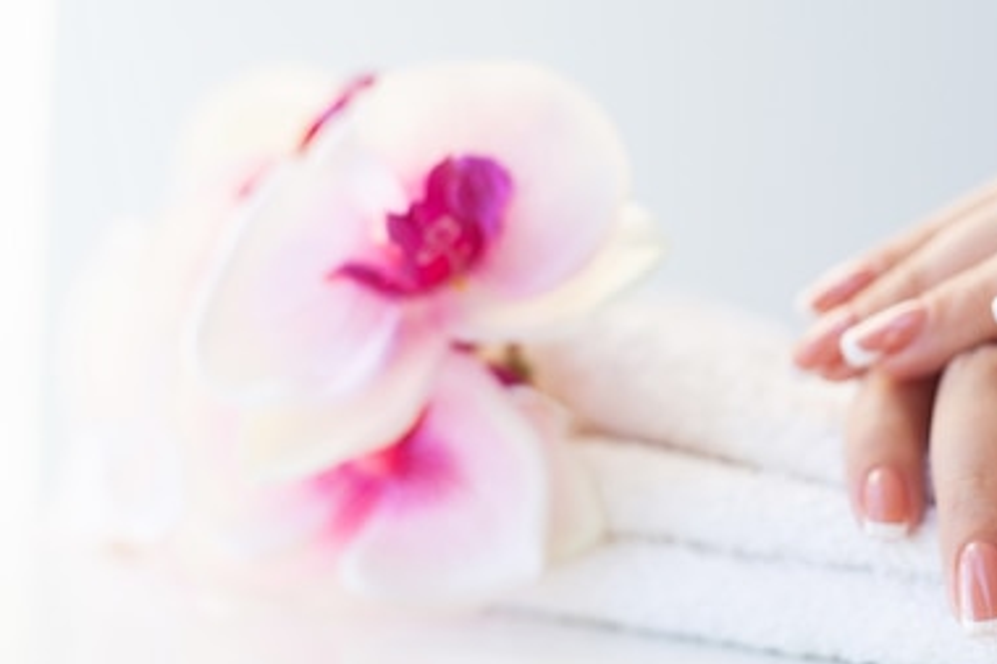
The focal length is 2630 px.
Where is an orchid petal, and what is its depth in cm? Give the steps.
Pixel: (523, 143)
Edges: (386, 74), (607, 234)
Span in the image = sqrt((607 - 386)^2 + (234 - 74)^2) = 273 px
Real span ≈ 4.6 cm
Distance = focal length * real span / span in the image = 2630 * 4.6 / 273 = 44.3 cm
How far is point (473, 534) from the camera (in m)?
0.442
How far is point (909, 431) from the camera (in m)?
0.428
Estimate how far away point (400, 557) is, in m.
0.441
